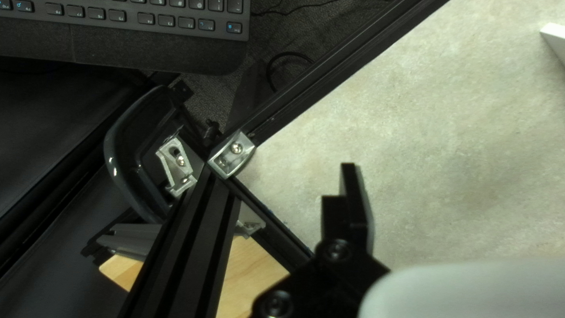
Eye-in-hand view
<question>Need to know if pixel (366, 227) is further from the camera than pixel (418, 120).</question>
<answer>nope</answer>
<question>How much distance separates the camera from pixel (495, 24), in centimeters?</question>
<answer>26.9 centimetres or so.</answer>
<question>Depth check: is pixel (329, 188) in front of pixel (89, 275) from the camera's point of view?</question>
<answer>yep</answer>
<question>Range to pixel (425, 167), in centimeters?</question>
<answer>It's about 31.9 centimetres away.</answer>
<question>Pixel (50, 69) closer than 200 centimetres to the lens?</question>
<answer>yep</answer>
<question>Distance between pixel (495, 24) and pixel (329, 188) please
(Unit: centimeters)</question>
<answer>They're about 16.9 centimetres apart.</answer>
